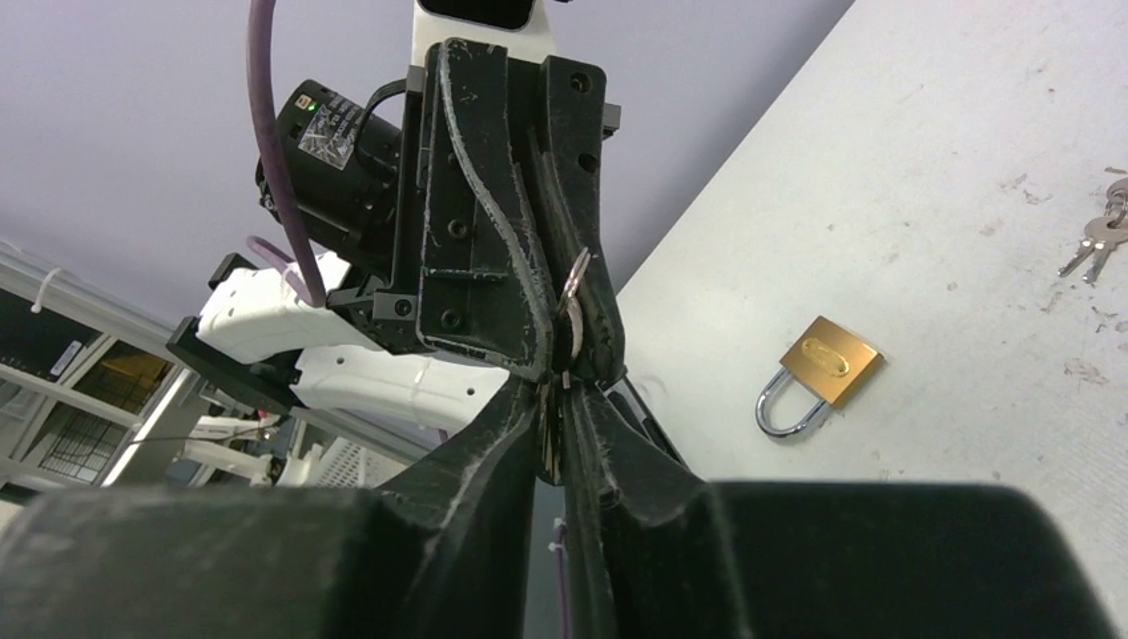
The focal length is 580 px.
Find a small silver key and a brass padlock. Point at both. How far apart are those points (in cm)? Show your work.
Small silver key: at (1106, 238), depth ≈ 34.0 cm
Brass padlock: at (832, 360), depth ≈ 43.3 cm
Difference across the image ≈ 14.4 cm
Depth difference = 43.3 - 34.0 = 9.3 cm
Distance = √(difference across the image² + depth difference²) = √(14.4² + 9.3²) = 17.1 cm
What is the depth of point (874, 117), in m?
0.551
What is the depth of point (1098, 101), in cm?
38.8
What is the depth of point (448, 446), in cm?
9.6
